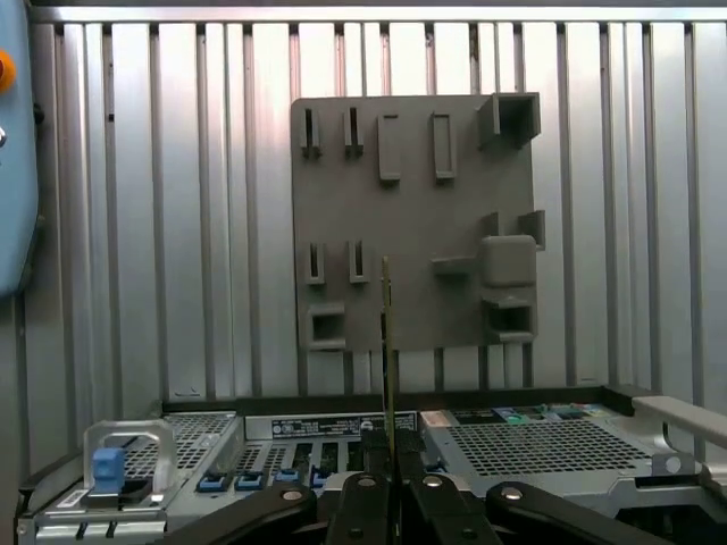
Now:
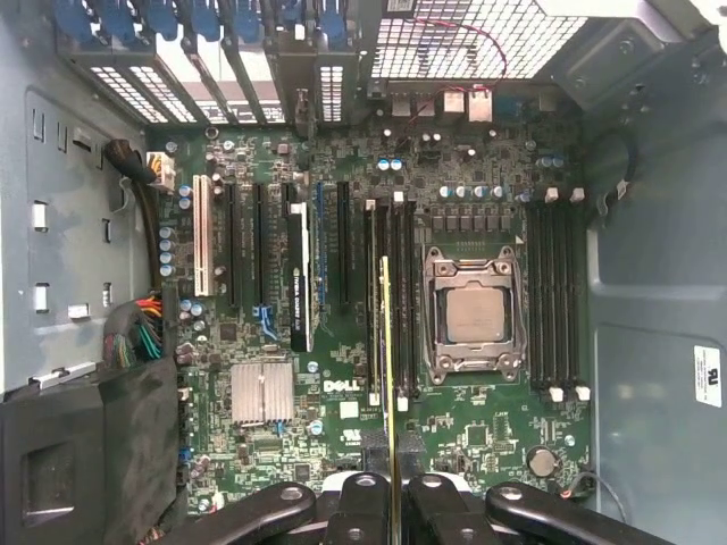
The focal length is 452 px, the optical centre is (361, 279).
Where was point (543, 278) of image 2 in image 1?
out of view
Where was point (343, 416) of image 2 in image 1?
out of view
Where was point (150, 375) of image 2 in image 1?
out of view
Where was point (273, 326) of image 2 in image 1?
out of view
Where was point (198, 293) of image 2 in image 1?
out of view
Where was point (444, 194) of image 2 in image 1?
hidden
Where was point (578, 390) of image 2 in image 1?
out of view
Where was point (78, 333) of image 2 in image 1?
out of view
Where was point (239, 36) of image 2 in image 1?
hidden
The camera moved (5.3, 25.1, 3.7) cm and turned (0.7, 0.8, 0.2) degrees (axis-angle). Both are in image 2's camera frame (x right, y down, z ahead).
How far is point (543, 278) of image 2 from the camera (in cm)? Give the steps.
Match in image 1: out of view, so can't triangulate
Estimated depth ≈ 34.2 cm
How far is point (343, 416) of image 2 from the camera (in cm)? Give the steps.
Match in image 1: out of view, so can't triangulate
Estimated depth ≈ 33.5 cm
